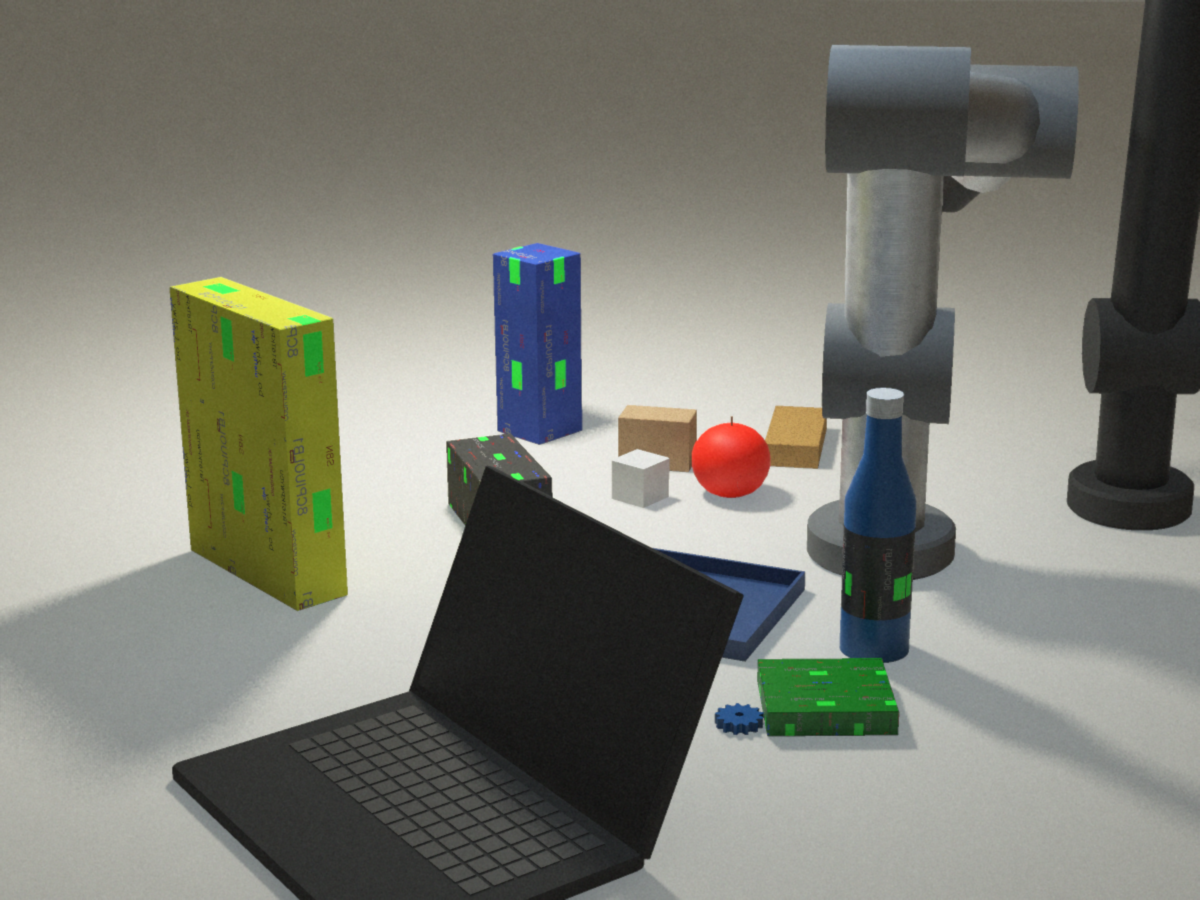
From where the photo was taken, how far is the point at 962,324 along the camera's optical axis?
2.667 m

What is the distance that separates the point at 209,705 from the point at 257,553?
237 mm

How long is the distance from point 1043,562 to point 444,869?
773 millimetres

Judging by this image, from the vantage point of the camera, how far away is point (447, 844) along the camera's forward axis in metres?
1.383

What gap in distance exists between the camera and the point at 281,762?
149.9 centimetres

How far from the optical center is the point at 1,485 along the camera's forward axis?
2104 mm

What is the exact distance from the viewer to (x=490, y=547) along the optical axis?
5.150 feet

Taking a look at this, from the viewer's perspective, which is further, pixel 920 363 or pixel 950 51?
pixel 920 363

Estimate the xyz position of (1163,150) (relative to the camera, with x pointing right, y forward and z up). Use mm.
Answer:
(521, 1829, 277)

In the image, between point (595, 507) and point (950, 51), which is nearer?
point (950, 51)

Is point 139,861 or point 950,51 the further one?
point 950,51

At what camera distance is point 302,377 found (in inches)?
68.10

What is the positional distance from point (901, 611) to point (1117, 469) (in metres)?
0.415

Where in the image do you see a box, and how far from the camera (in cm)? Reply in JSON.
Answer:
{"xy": [659, 433], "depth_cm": 212.0}

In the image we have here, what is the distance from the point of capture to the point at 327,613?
1.786 metres

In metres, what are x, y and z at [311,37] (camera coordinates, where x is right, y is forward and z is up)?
(-0.784, 5.381, 1.121)

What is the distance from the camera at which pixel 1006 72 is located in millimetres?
1910

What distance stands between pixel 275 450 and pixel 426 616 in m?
0.200
